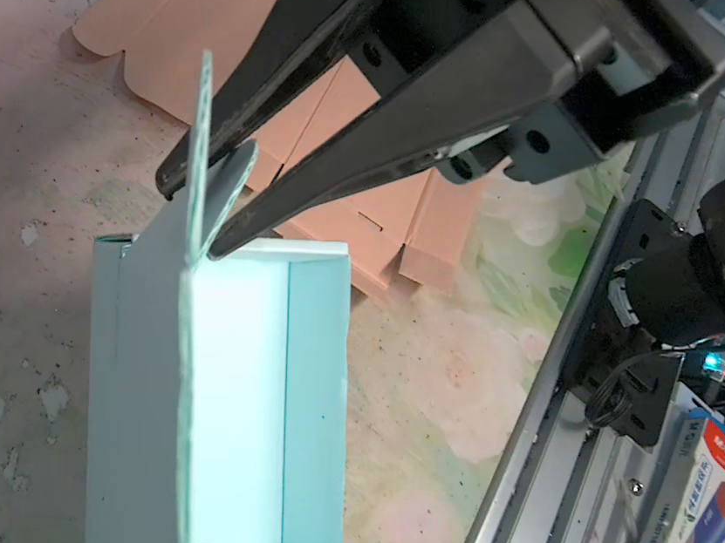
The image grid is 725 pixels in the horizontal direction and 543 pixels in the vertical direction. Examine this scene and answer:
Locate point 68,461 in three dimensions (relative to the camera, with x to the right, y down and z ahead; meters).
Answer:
(-0.153, 0.096, 0.285)

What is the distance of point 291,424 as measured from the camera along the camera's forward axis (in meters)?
0.244

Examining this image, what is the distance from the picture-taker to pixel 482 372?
449 mm

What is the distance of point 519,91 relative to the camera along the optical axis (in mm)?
133

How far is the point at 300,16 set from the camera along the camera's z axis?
0.427 feet

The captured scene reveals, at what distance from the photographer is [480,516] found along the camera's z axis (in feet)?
1.336

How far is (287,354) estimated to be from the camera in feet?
0.803

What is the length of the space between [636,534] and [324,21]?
1.398 ft

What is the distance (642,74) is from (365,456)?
0.281 metres

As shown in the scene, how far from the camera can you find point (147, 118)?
38.7cm

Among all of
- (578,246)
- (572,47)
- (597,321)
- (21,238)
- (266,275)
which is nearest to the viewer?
(572,47)

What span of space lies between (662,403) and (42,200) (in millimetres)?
452

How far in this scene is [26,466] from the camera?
273mm

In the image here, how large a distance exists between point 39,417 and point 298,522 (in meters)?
0.150

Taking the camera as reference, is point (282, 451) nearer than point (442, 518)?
Yes

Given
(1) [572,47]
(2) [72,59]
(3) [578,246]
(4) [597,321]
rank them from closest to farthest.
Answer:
(1) [572,47] → (2) [72,59] → (4) [597,321] → (3) [578,246]

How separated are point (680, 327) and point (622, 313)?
34 mm

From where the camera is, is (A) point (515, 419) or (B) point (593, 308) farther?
(B) point (593, 308)

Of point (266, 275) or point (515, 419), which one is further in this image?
point (515, 419)

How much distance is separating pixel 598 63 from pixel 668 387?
1.386 feet

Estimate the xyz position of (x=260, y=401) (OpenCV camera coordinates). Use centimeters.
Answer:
(-4.3, 5.0, 23.9)

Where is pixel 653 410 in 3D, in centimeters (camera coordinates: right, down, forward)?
(19.0, 8.9, 49.9)

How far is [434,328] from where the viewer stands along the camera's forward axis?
444 millimetres
